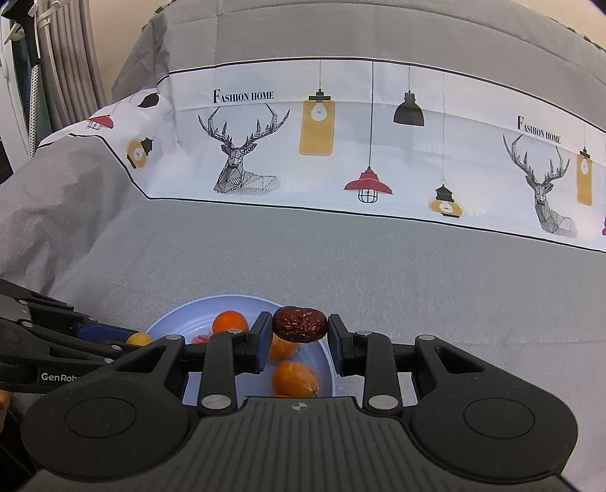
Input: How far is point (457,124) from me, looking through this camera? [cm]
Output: 42.7 centimetres
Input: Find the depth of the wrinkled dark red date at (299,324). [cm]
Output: 13.6 centimetres
